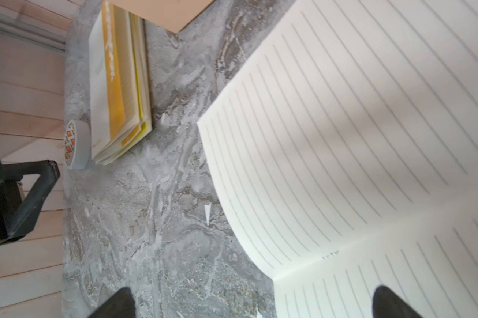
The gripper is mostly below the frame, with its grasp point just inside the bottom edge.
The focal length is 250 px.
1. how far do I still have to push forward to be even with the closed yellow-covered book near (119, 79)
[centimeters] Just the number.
26.0
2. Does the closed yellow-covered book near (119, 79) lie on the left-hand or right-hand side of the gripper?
left
